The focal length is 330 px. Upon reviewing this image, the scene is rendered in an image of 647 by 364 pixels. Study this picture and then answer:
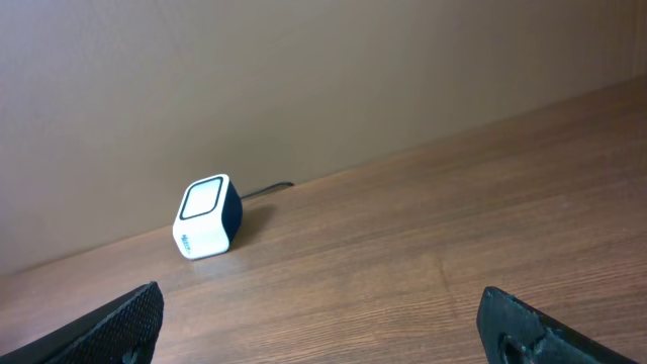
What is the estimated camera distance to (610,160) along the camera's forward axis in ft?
1.257

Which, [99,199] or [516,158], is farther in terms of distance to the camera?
[99,199]

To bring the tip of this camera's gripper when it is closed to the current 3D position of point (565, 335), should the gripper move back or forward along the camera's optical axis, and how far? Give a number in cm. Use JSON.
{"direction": "back", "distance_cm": 3.0}

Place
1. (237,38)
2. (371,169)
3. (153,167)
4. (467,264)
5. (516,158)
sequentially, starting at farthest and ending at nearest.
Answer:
(153,167) → (371,169) → (237,38) → (516,158) → (467,264)

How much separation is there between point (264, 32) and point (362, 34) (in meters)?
0.157

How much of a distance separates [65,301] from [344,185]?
51.6cm

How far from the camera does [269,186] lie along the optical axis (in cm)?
65.1

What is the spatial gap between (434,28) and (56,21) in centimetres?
60.3

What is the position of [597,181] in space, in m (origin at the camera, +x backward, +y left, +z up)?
(-0.361, -0.308, -0.001)

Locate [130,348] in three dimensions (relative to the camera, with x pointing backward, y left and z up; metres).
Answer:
(-0.080, 0.047, -0.042)

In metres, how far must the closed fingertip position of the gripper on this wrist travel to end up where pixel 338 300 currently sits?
0.265

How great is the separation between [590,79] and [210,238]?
675 mm

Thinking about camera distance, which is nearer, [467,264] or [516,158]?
[467,264]

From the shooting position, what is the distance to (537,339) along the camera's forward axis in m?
0.070

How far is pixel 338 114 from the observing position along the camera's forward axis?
58.3 cm

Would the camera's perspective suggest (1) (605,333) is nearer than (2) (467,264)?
Yes

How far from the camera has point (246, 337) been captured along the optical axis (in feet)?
1.127

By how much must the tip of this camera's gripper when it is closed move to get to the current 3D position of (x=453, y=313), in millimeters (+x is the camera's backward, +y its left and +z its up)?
(-188, -115, -81)

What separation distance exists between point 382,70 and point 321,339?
16.65 inches

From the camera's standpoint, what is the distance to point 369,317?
310mm

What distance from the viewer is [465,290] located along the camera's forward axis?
29.8 cm

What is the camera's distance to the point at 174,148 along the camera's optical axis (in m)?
0.617

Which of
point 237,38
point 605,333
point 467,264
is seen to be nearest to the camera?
point 605,333

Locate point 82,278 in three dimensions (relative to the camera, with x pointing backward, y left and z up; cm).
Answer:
(-61.2, 44.9, -18.4)

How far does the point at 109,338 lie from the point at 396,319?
0.270 metres

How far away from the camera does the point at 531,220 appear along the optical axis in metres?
0.345

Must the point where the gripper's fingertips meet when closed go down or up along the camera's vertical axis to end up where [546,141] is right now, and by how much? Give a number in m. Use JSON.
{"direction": "up", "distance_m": 0.092}
